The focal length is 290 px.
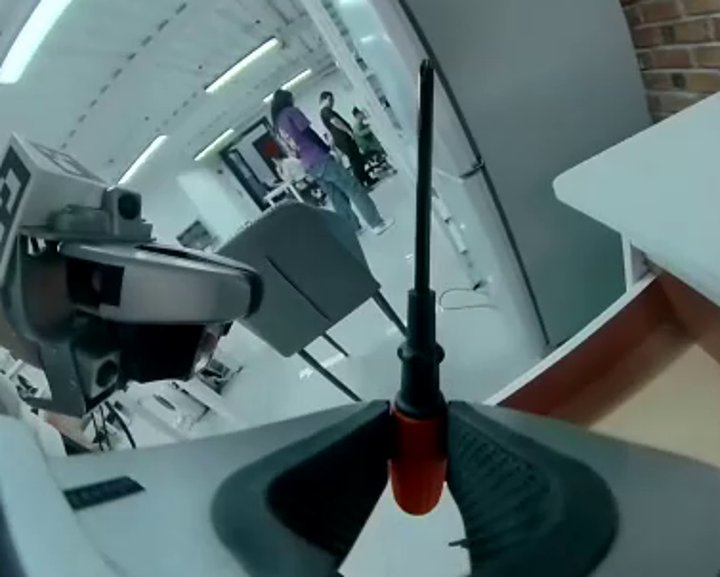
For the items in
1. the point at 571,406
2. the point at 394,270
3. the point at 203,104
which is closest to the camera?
the point at 571,406

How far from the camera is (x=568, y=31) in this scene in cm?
35.0

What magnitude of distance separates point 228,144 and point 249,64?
1415 millimetres

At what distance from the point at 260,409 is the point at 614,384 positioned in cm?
179.2

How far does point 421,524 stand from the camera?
0.383 meters

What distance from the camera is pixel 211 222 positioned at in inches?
193.83

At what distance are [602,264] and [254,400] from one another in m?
1.936

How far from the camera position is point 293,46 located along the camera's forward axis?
3.605m

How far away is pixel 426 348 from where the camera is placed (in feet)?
0.314

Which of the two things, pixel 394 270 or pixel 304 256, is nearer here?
pixel 304 256

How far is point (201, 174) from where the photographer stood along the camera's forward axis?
4.523m

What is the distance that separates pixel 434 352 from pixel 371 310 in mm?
1689

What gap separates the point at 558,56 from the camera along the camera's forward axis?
38.3 centimetres

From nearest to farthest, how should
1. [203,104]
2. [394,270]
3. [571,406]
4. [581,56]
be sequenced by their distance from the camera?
[571,406]
[581,56]
[394,270]
[203,104]

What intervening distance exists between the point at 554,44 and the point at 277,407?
191.3 cm

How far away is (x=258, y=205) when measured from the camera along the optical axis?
487.3 cm

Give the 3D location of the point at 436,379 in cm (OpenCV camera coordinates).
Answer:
(2.6, 3.3, 9.8)

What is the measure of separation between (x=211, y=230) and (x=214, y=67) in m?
2.679

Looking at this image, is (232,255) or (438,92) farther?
(232,255)

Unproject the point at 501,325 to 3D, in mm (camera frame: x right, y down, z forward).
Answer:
(590, 169, 1117)

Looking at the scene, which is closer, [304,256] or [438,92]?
[438,92]

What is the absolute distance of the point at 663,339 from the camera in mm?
241

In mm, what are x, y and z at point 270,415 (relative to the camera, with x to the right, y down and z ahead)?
(-524, 724, 1612)
